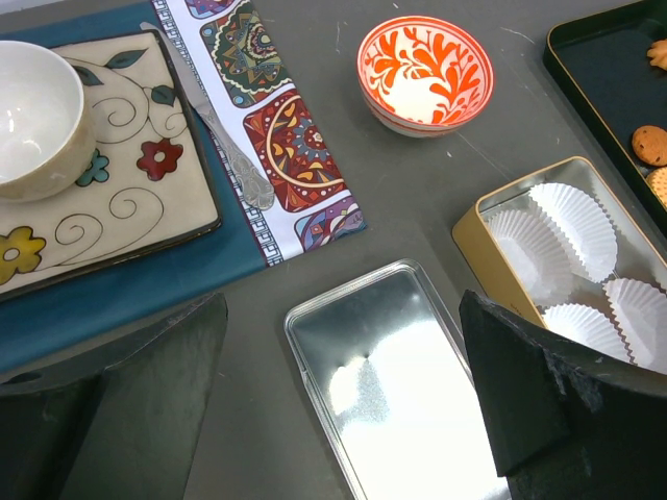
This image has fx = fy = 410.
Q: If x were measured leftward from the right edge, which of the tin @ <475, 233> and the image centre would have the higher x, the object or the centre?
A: the centre
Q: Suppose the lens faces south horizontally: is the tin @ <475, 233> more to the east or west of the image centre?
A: west
